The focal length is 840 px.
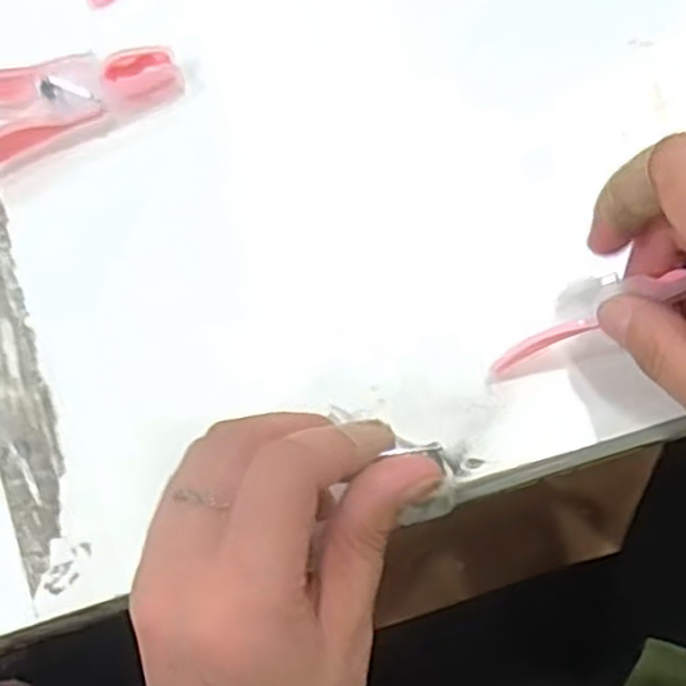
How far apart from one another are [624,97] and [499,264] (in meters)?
0.075

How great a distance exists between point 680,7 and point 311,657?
0.259 metres

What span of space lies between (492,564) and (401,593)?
11.7 centimetres

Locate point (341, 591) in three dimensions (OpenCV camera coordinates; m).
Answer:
(0.000, 0.068, 0.222)

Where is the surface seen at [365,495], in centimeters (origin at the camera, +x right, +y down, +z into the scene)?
(0.7, 4.2, 22.5)

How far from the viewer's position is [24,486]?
0.949ft

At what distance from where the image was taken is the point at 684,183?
0.215 meters

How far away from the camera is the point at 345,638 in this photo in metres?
0.219

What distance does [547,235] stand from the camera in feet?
0.963

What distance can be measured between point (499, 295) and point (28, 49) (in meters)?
0.193

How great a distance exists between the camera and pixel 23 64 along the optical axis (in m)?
0.342

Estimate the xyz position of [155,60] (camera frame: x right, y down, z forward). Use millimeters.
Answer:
(-62, -95, 327)

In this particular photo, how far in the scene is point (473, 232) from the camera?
302mm

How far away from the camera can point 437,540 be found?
98.2 cm

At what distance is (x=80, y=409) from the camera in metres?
0.295

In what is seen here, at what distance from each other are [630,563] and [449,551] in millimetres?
483

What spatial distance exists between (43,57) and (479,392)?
0.201 metres

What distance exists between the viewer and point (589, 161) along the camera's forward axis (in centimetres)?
29.9
